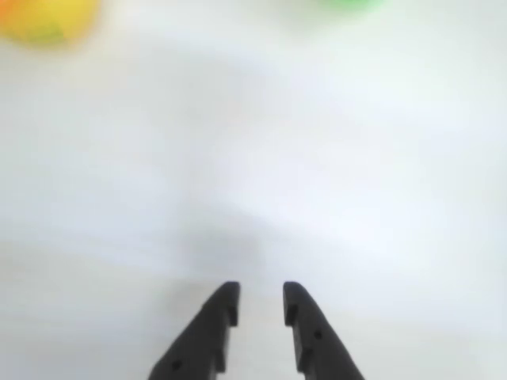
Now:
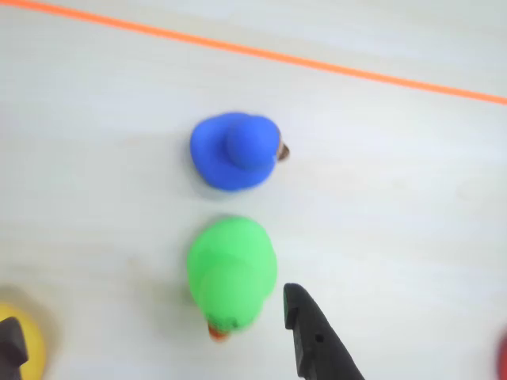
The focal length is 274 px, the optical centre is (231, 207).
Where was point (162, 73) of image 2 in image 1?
out of view
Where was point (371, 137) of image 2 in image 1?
out of view
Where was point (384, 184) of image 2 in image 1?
out of view
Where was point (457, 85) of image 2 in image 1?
out of view
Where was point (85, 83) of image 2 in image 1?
out of view
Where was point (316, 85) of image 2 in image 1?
out of view
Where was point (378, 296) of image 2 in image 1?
[444, 98]
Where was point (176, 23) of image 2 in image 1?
out of view
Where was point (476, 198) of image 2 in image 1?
out of view
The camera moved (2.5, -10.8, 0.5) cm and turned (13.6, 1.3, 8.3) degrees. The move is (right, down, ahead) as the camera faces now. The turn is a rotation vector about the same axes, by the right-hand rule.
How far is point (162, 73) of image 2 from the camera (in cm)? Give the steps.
Match in image 1: out of view, so can't triangulate
Depth ≈ 18.9 cm
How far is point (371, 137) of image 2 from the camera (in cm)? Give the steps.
Match in image 1: out of view, so can't triangulate
Depth ≈ 20.9 cm
